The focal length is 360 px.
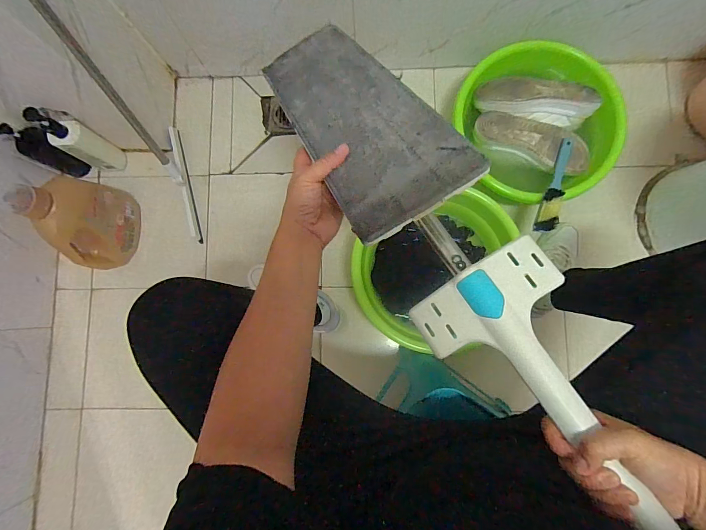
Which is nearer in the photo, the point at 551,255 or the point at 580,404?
the point at 580,404

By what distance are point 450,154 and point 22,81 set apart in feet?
2.58

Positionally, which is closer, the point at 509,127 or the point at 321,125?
the point at 321,125

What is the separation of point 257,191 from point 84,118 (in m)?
0.39

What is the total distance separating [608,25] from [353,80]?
73.3cm

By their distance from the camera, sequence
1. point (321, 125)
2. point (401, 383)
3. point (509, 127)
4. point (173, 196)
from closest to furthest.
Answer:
point (321, 125) < point (401, 383) < point (509, 127) < point (173, 196)

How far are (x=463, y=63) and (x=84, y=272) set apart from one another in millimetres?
1136

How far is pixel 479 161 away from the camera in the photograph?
1.144 feet

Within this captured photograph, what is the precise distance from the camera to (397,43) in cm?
83.5

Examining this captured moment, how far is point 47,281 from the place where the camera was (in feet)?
2.89

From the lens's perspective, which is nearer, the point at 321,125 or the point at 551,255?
the point at 321,125

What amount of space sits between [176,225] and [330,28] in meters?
0.60

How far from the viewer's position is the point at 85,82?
66.7 centimetres

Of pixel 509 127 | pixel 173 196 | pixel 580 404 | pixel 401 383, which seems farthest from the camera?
pixel 173 196

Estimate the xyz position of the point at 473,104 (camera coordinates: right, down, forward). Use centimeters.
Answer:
(27.3, -36.2, 81.0)

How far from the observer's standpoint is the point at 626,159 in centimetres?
93.9

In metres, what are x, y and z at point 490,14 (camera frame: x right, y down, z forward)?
(0.302, -0.553, 0.790)

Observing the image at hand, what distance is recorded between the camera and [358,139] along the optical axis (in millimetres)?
429

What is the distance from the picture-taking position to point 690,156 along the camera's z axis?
2.952 ft

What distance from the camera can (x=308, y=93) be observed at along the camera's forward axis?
51.8 centimetres

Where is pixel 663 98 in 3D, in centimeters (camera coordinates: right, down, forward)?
(80.2, -42.9, 92.3)

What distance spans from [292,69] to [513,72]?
1.720 feet

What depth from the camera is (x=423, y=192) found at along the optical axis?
357 mm
